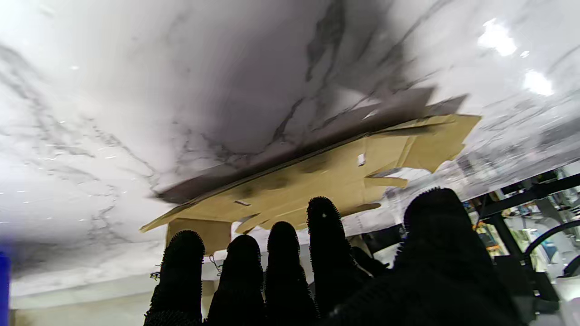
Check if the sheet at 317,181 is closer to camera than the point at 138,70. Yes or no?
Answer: no
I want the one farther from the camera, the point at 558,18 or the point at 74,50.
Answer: the point at 558,18
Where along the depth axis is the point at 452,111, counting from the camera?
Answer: 161 millimeters
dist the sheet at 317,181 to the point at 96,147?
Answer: 127 millimeters
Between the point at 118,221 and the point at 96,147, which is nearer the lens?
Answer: the point at 96,147
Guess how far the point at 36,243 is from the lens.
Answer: 187 millimeters
